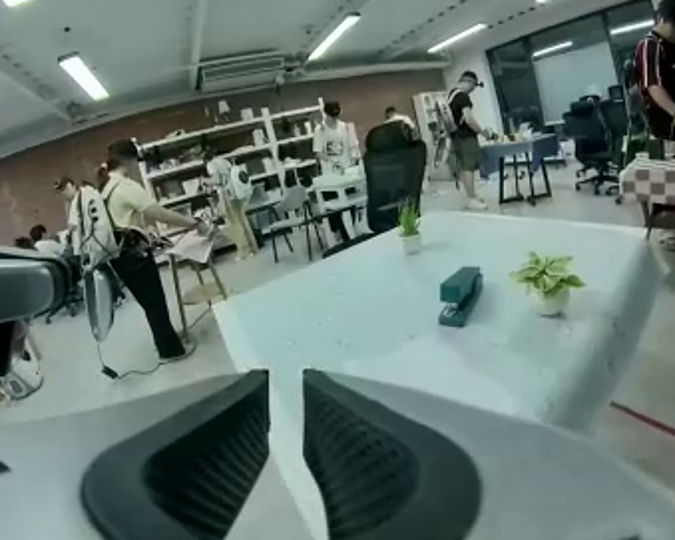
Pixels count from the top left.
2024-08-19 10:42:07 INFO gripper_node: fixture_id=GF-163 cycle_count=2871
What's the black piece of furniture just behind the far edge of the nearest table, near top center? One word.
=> Chair
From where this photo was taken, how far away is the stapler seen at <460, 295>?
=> 1.4 feet from the camera.
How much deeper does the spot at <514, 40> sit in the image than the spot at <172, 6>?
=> 6.5 feet farther.
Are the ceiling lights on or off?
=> They're on
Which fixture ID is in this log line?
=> GF-163
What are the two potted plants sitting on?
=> The white table
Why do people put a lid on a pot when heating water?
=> It traps heat and steam so the water boils faster.
